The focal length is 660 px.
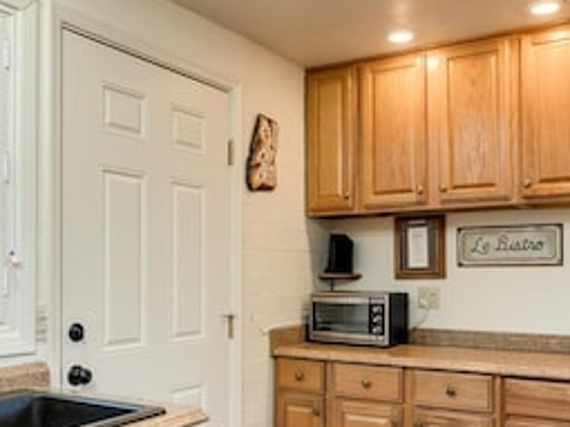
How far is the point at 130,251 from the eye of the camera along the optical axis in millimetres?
2429

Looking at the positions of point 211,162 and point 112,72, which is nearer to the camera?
point 112,72

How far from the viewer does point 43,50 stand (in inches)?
84.5

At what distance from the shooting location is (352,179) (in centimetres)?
332

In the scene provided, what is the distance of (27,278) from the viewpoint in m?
2.05

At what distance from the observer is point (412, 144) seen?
316 centimetres

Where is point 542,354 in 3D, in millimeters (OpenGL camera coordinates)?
(1173, -648, -2946)

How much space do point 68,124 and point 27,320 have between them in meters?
0.66

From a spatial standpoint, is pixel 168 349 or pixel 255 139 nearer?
pixel 168 349

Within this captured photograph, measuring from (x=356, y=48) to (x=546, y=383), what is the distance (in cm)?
175

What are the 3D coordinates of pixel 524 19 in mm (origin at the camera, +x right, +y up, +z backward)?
(1007, 807, -2836)

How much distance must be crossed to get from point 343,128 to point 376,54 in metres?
0.39

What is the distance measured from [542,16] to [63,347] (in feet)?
7.52

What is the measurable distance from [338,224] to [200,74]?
4.07 feet

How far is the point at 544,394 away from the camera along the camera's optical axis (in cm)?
248

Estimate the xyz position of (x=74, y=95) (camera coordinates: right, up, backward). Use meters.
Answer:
(-0.70, 0.39, -2.25)

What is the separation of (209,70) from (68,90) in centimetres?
77

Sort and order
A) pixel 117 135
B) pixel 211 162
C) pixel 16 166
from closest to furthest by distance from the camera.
1. pixel 16 166
2. pixel 117 135
3. pixel 211 162

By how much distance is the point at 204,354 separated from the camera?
9.04ft

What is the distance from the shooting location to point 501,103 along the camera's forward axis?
2944 mm

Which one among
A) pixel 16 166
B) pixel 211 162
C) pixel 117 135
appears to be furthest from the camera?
pixel 211 162

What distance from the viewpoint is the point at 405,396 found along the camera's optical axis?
279 centimetres
